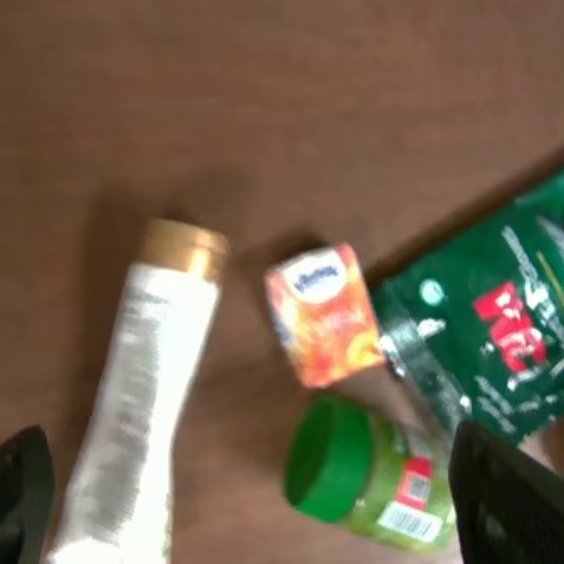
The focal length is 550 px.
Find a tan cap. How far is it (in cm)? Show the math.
Position in the image: (183, 247)
Edges: (147, 237), (224, 260)
Span in the image = sqrt((224 - 147)^2 + (260 - 237)^2) = 80 px
Real span ≈ 4.4 cm
Depth = focal length * real span / span in the image = 550 * 4.4 / 80 = 30.2 cm
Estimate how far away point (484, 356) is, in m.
0.35
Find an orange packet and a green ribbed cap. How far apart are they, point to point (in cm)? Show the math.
Orange packet: pixel (318, 294), depth ≈ 32.0 cm
Green ribbed cap: pixel (329, 460), depth ≈ 28.0 cm
Offset in the image plane ≈ 8.3 cm
Depth offset = 32.0 - 28.0 = 4.0 cm
Distance = sqrt(offset in the image plane^2 + depth offset^2) = sqrt(8.3^2 + 4.0^2) = 9.2 cm
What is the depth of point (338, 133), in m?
0.36
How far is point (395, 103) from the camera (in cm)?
36.6
